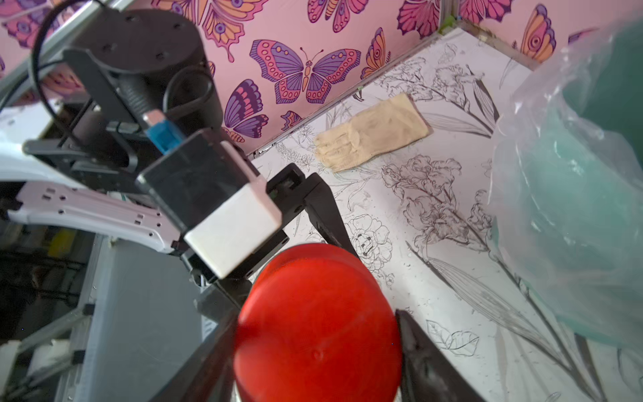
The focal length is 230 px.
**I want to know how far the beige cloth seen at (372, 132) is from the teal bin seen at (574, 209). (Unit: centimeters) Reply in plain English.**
Straight-line distance, the beige cloth seen at (372, 132) to the teal bin seen at (574, 209): 41.0 centimeters.

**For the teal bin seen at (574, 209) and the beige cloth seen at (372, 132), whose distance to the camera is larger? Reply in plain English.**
Checking the teal bin seen at (574, 209) against the beige cloth seen at (372, 132), the farther from the camera turns out to be the beige cloth.

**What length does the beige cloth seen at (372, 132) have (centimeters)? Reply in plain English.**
Based on the photo, the length of the beige cloth seen at (372, 132) is estimated at 25.0 centimeters.

